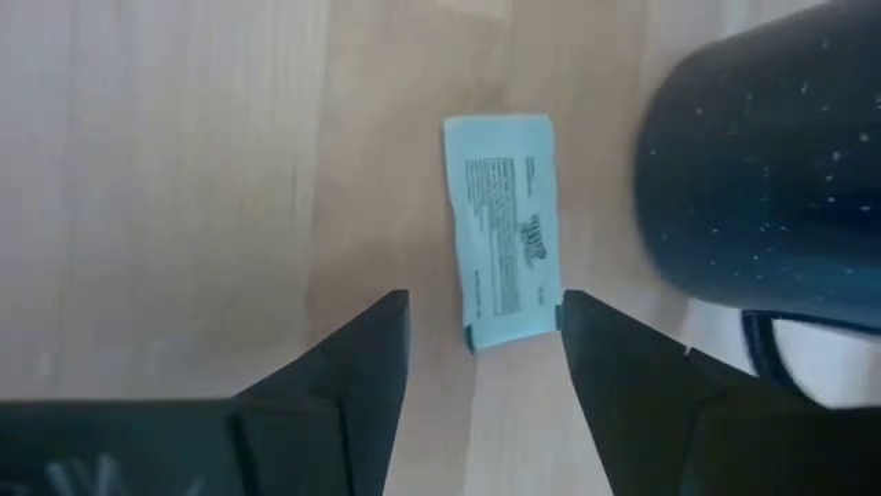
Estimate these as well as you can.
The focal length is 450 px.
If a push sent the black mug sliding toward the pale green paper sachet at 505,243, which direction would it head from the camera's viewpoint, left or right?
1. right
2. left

2. left

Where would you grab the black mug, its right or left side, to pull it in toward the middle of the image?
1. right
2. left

2. left

